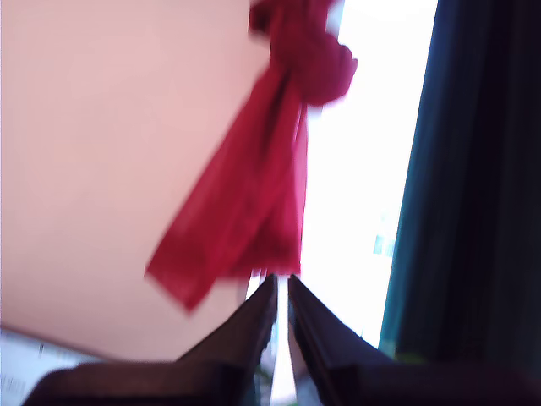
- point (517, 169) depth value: 46 cm
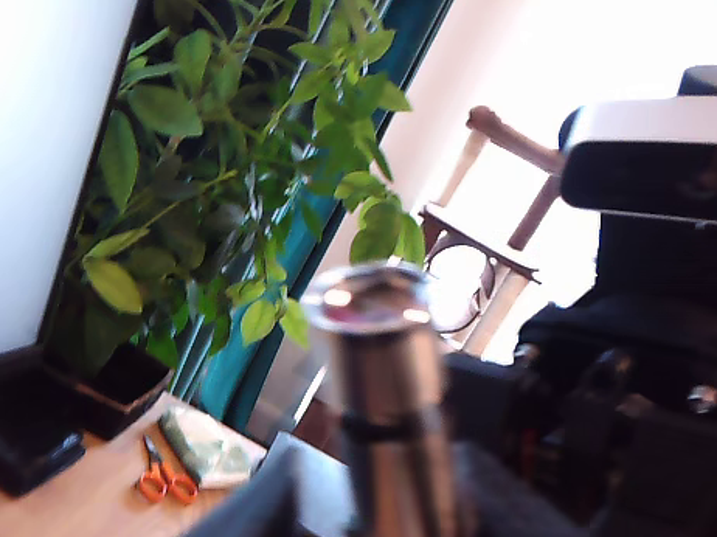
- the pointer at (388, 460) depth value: 8 cm
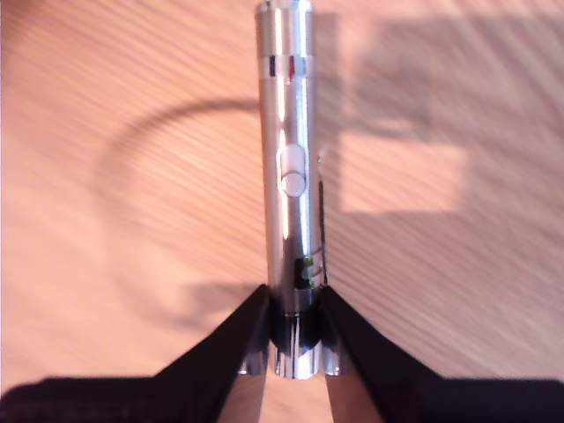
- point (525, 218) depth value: 14 cm
